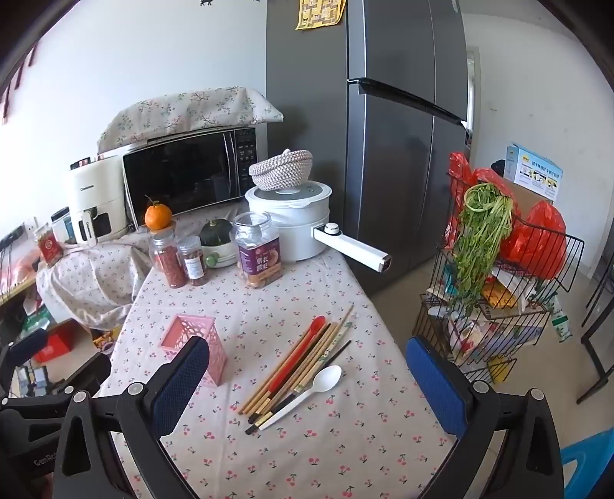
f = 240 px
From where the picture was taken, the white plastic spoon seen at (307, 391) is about 33.1 centimeters away.
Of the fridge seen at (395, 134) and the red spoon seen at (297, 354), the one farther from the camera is the fridge.
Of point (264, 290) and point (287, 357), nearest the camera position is point (287, 357).
